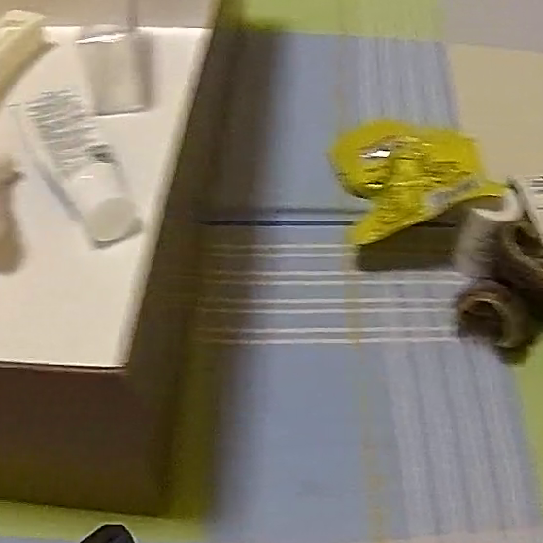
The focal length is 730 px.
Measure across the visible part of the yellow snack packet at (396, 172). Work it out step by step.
Actual size ≈ 7.6 cm
Edges: (348, 191), (475, 144)
Apparent size = √((475 − 348)² + (191 − 144)²) = 135 px
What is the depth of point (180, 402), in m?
0.32
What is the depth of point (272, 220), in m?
0.38
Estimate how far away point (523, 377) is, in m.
0.35
